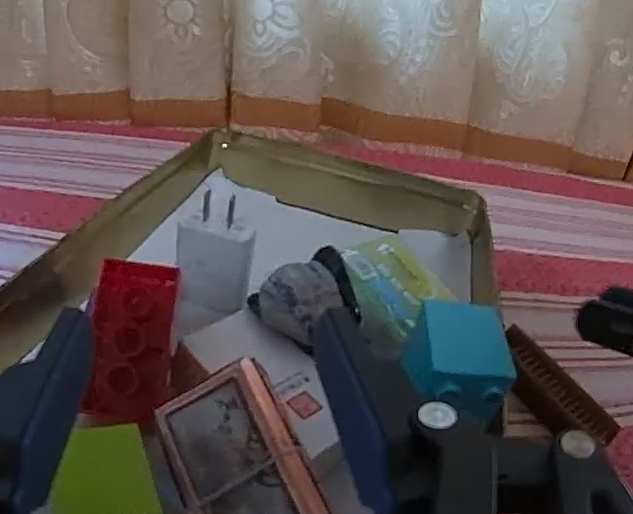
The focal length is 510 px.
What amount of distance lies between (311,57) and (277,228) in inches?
7.54

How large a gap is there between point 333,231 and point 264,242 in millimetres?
53

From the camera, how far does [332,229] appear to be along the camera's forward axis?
0.343 meters

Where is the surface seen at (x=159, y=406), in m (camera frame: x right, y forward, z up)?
(-0.057, 0.179, -0.058)

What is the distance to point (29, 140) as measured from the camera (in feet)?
1.284

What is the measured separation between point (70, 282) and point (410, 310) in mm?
164

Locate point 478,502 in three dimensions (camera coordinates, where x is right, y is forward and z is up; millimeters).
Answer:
(25, 65, -36)

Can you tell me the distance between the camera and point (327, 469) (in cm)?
18.4

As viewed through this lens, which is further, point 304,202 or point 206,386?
point 304,202

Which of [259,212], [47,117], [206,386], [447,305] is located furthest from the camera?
[47,117]

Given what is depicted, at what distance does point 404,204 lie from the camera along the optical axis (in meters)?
0.341

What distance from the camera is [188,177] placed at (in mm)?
318

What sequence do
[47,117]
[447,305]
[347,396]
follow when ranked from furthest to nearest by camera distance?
1. [47,117]
2. [447,305]
3. [347,396]

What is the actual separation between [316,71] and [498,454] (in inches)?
16.52

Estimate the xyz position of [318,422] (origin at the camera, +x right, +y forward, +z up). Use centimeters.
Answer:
(0.3, 18.0, -6.1)

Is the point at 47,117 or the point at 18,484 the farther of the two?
the point at 47,117

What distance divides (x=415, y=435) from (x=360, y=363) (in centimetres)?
2.2

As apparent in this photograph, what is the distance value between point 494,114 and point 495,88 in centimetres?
2.9

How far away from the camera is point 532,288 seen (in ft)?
1.100

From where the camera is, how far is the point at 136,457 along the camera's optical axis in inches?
5.61

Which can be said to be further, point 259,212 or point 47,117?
point 47,117

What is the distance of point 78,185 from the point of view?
344 millimetres

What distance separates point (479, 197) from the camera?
318 mm
